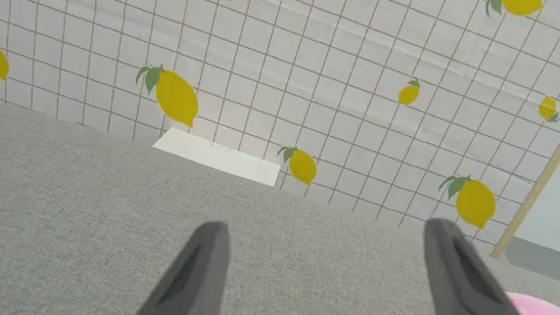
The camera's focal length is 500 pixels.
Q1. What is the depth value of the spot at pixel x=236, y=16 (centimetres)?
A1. Approximately 89 cm.

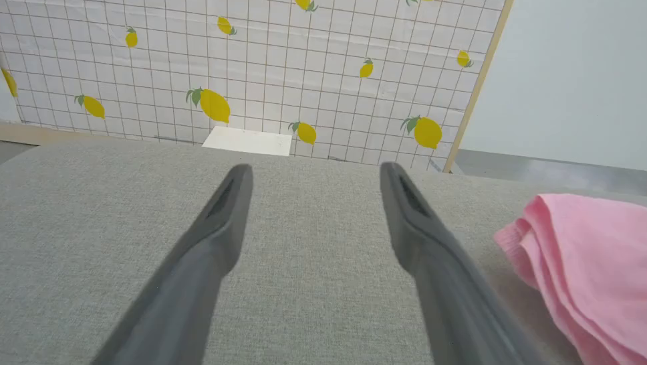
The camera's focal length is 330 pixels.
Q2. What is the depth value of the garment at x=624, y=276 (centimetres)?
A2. Approximately 23 cm.

